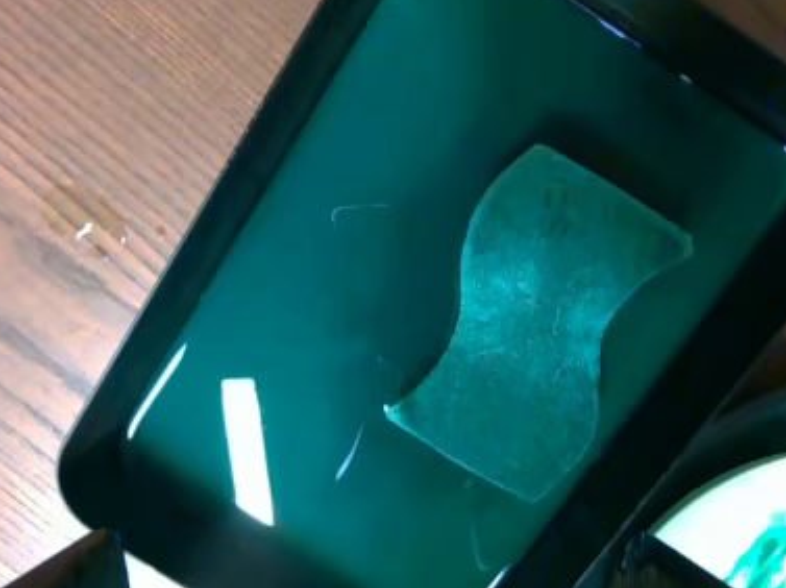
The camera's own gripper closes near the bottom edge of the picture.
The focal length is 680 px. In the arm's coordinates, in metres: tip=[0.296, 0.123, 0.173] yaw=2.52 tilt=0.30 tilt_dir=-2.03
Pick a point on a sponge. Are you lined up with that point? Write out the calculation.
Sponge: at (568, 245)
Spot straight below the gripper: (392, 342)
Gap right in the picture: about 0.066 m
Gap up in the picture: about 0.041 m
Picture right, in the arm's axes = (cos(yaw), sin(yaw)) = (cos(2.52), sin(2.52)) = (-0.813, 0.582)
Picture up, in the arm's axes = (-sin(yaw), cos(yaw)) = (-0.582, -0.813)
Move = gap right * picture right + gap up * picture up = 0.066 * (-0.813, 0.582) + 0.041 * (-0.582, -0.813) = (-0.078, 0.005) m
Target = tip + move = (0.296, 0.123) + (-0.078, 0.005) = (0.218, 0.128) m
Distance to move = sqrt((-0.078)^2 + 0.005^2) = 0.078 m
Lined up (within 0.02 m)? 0.078 >= 0.02, so no
